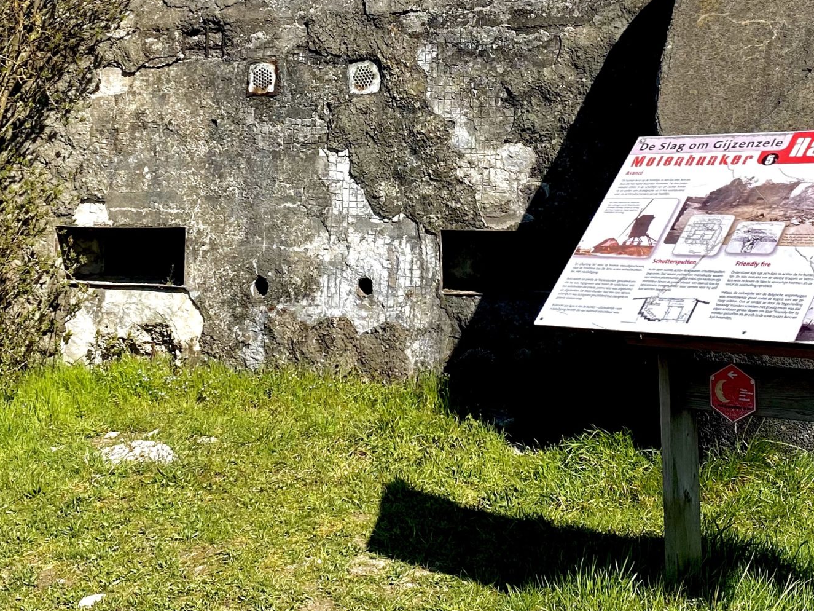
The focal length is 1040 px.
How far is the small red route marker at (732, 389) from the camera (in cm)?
312.1
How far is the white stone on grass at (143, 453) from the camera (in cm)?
519.1
